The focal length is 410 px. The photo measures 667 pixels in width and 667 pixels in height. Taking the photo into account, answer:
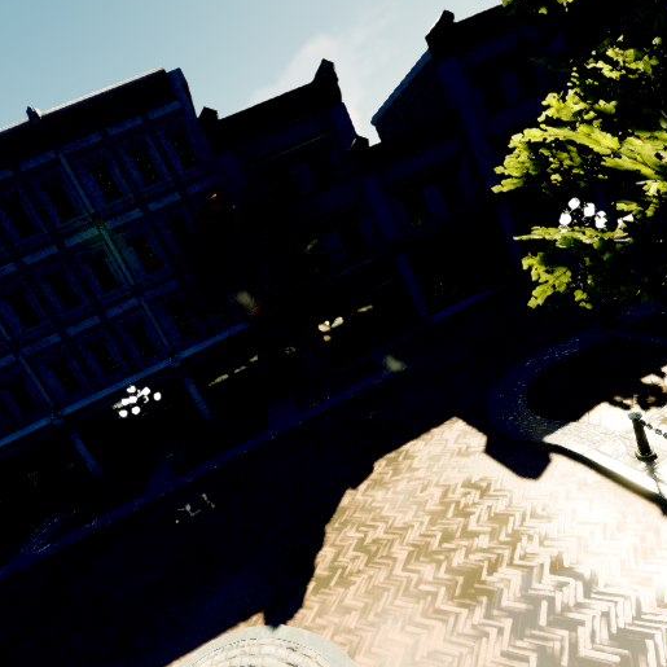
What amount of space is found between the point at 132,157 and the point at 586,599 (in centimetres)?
1846

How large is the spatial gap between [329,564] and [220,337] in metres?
11.2

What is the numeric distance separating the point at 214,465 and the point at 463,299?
13.4 m

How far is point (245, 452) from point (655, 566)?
11.7m

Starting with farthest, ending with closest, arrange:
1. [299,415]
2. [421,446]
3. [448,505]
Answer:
[299,415] → [421,446] → [448,505]

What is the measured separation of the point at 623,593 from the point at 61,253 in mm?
18668

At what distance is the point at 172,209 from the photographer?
16425 mm

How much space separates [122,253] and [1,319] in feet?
16.5

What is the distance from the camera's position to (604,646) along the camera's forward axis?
15.9 ft

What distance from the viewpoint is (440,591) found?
252 inches

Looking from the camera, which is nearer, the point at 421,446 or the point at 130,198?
the point at 421,446

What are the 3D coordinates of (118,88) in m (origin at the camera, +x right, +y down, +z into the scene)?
(-7.76, -8.82, 14.94)

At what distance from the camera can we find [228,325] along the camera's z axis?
17.6m

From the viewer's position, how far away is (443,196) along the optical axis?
18.6 m

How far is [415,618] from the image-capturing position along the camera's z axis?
20.3ft

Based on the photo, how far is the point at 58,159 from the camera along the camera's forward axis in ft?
50.3

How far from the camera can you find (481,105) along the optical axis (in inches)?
719

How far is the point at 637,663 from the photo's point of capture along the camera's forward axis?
458cm

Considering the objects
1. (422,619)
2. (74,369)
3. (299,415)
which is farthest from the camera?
(74,369)

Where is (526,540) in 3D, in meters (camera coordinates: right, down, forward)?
(3.07, 3.30, 6.60)

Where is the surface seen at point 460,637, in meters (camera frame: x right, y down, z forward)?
(1.73, 4.15, 5.64)

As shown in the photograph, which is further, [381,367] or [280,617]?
[381,367]

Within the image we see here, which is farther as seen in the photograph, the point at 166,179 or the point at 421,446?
the point at 166,179
